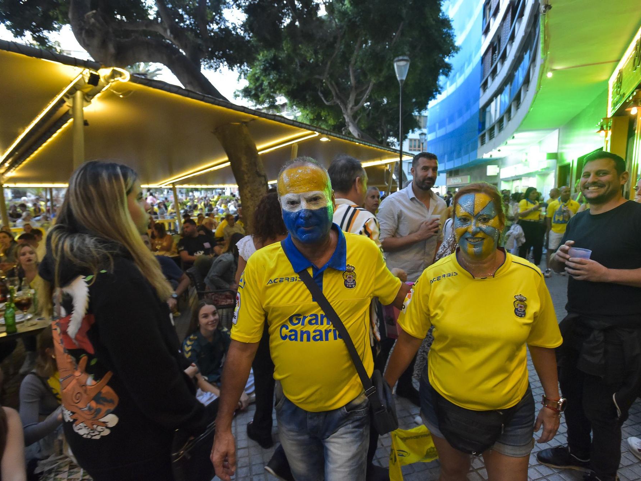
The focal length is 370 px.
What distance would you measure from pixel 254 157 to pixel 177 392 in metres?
5.67

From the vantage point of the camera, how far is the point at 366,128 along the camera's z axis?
2095 cm

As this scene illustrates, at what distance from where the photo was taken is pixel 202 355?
149 inches

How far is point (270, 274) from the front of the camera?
1.62 metres

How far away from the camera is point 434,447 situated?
215 cm

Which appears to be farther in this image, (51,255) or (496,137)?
(496,137)

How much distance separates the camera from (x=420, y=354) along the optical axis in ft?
9.28

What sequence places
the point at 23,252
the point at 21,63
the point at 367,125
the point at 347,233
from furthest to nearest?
1. the point at 367,125
2. the point at 23,252
3. the point at 21,63
4. the point at 347,233

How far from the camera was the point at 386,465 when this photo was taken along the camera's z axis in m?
2.78

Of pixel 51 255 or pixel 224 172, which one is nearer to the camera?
pixel 51 255

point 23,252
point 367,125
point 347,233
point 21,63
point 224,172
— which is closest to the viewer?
point 347,233

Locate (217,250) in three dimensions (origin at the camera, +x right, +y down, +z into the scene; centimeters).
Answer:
(-199, 19, 723)

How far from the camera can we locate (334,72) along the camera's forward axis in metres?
16.5

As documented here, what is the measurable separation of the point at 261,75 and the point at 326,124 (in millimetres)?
4614

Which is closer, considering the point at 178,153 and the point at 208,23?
the point at 178,153

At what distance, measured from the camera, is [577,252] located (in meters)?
2.21

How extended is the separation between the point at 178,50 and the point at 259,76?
5559 mm

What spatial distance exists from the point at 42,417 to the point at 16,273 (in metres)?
3.76

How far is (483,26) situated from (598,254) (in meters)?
35.2

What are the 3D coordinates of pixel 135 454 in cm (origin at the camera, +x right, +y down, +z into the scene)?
(-71, 83, 145)

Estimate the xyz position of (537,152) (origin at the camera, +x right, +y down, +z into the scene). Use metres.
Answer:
(10.02, -4.05, 17.07)

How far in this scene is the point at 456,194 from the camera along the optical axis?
193cm

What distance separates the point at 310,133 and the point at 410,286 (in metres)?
6.43
